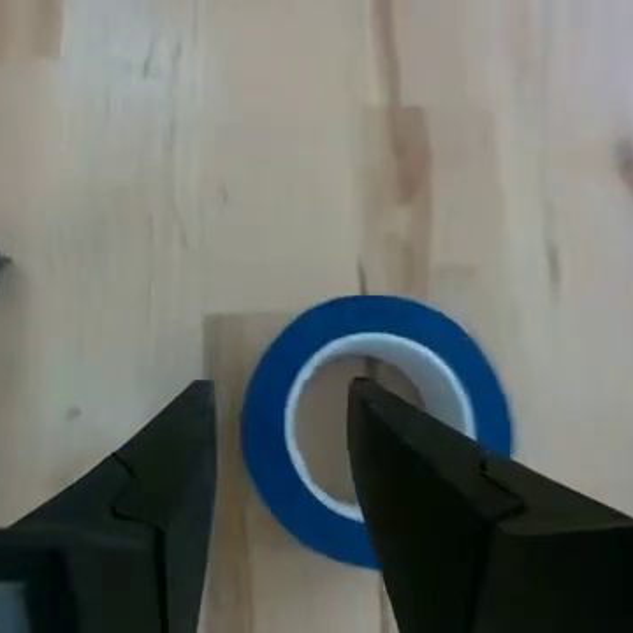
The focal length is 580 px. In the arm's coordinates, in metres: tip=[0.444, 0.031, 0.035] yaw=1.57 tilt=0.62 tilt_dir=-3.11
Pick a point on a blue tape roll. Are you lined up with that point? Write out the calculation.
Blue tape roll: pixel (278, 412)
Where the gripper would land, going straight down: (287, 422)
Gap right in the image ≈ -0.002 m
Gap up in the image ≈ 0.002 m
Image right, in the arm's axes = (cos(yaw), sin(yaw)) = (cos(1.57), sin(1.57)) = (0.001, 1.000)
Image up, in the arm's axes = (-sin(yaw), cos(yaw)) = (-1.000, 0.001)
Move = gap right × image right + gap up × image up = -0.002 × (0.001, 1.000) + 0.002 × (-1.000, 0.001) = (-0.002, -0.002) m
New position = tip + move = (0.444, 0.031) + (-0.002, -0.002) = (0.442, 0.029) m
Distance to move = √((-0.002)² + (-0.002)²) = 0.003 m
Lined up (within 0.02 m)? 0.003 < 0.02, so yes
